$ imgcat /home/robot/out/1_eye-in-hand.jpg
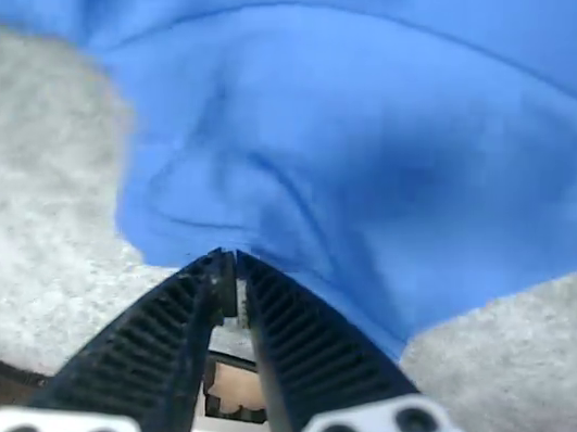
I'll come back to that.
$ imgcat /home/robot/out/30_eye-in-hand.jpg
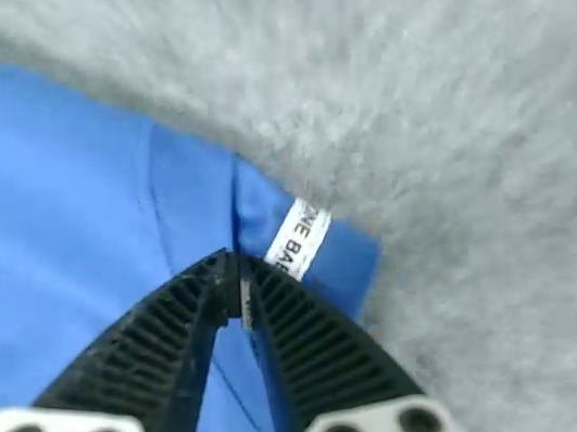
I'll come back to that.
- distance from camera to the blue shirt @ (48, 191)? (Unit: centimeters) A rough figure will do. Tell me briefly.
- Roughly 13 centimeters from the viewpoint.
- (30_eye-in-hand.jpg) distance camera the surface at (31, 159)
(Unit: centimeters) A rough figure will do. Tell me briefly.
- About 12 centimeters.
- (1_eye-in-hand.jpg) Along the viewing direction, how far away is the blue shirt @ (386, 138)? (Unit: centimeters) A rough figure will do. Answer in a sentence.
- It's roughly 13 centimeters from the lens.
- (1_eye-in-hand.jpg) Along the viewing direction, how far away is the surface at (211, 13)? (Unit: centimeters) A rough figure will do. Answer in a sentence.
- Its depth is about 11 centimeters.
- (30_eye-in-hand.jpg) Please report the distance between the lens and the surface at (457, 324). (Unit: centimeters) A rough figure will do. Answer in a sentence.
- It's about 15 centimeters away.
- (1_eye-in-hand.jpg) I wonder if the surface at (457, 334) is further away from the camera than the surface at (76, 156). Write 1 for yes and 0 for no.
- 1
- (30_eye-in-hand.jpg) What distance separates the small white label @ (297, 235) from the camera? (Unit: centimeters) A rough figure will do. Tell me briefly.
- Close to 13 centimeters.
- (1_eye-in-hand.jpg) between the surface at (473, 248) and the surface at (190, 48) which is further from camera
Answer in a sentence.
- The surface at (473, 248) is more distant.
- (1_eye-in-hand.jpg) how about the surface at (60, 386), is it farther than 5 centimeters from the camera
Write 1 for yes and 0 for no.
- 1
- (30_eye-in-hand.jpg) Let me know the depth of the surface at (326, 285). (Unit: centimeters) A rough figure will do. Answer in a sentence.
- I'd estimate 14 centimeters.
